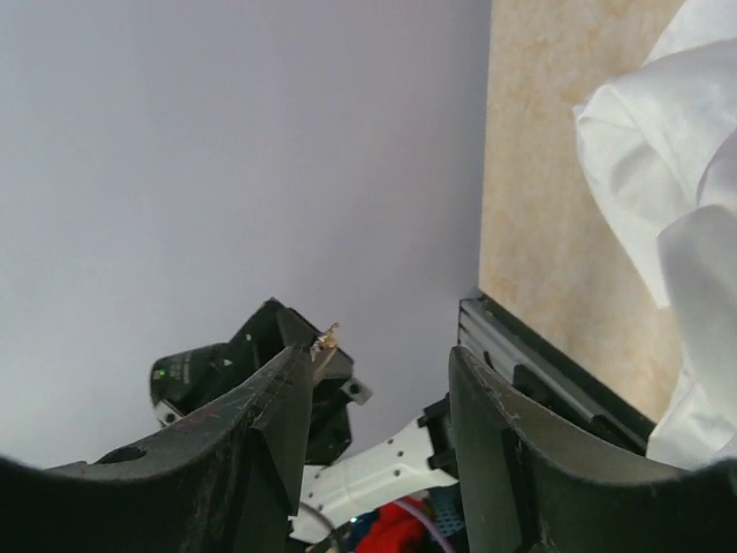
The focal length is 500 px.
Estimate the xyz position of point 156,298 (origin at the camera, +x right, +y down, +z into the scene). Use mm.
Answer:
(-304, 32, 726)

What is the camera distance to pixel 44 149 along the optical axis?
0.646 m

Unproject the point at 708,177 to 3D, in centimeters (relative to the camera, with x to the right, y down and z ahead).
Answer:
(12.9, -3.7, 18.1)

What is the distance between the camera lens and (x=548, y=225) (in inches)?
21.70

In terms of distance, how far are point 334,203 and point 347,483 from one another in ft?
1.283

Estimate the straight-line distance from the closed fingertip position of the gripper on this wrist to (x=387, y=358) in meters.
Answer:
0.695

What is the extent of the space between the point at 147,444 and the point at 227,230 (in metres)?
0.673

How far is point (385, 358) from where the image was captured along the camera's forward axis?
83.3 cm

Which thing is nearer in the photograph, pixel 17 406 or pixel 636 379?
pixel 636 379

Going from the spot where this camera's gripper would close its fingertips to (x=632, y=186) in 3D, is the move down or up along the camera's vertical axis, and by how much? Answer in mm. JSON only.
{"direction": "up", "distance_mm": 78}

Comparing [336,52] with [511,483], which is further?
[336,52]

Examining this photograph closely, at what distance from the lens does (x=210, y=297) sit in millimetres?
743

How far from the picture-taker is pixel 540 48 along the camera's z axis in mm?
540

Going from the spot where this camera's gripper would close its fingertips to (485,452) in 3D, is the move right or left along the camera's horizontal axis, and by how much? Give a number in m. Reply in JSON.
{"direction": "right", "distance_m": 0.018}

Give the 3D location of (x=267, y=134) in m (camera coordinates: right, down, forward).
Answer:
(-0.139, -0.197, 0.696)

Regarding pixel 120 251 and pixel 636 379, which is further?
pixel 120 251

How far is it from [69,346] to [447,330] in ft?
1.871

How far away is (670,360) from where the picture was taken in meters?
0.385

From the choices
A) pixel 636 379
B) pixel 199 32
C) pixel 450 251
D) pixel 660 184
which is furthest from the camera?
pixel 450 251

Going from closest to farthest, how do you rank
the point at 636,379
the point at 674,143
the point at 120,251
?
the point at 674,143 → the point at 636,379 → the point at 120,251

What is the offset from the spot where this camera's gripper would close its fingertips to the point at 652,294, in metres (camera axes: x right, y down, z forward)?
(0.226, -0.007, 0.240)

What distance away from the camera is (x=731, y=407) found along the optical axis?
0.132 meters

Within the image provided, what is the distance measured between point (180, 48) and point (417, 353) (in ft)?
1.857

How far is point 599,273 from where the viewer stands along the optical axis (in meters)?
0.468

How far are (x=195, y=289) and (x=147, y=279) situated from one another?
0.064m

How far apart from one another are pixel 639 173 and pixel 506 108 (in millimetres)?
370

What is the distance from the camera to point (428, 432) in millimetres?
519
